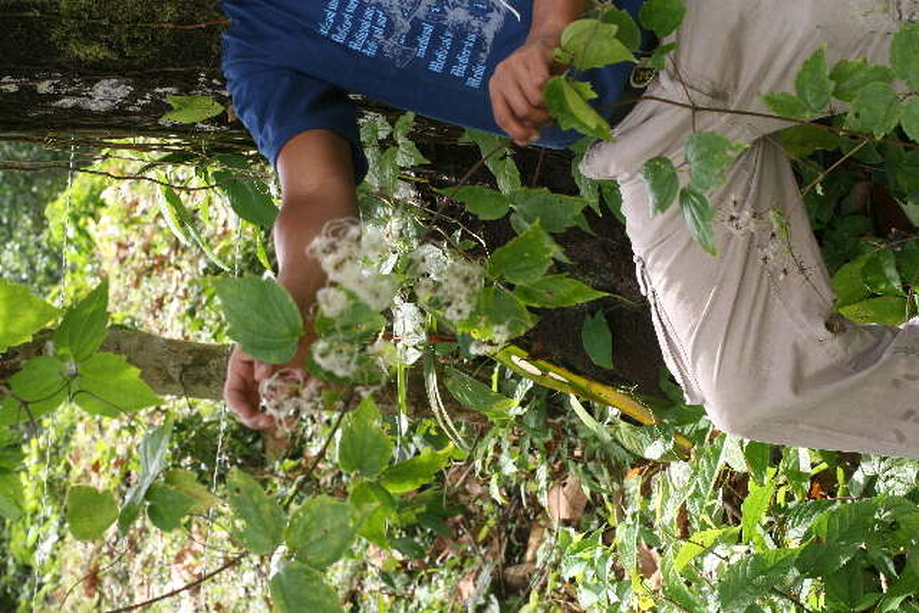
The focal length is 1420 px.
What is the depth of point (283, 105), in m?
1.606
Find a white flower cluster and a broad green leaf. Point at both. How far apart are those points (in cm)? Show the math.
White flower cluster: pixel (355, 263), depth ≈ 131.5 cm
Broad green leaf: pixel (147, 473), depth ≈ 132.4 cm
Offset across the image ≈ 27.7 cm
Depth offset = 132.4 − 131.5 = 0.9 cm
Distance = √(offset across the image² + depth offset²) = √(27.7² + 0.9²) = 27.7 cm
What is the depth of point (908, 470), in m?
1.970
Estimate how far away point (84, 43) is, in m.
1.844
